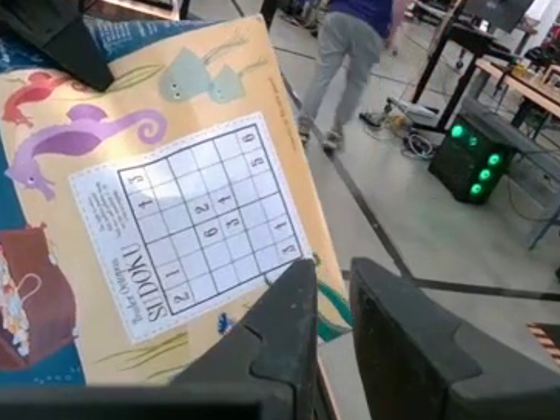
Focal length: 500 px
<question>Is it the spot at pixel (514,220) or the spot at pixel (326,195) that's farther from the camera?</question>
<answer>spot at pixel (514,220)</answer>
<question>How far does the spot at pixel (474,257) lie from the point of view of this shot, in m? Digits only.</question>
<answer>2.68</answer>
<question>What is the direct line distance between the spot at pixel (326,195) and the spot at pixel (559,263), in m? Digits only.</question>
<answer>1.43</answer>
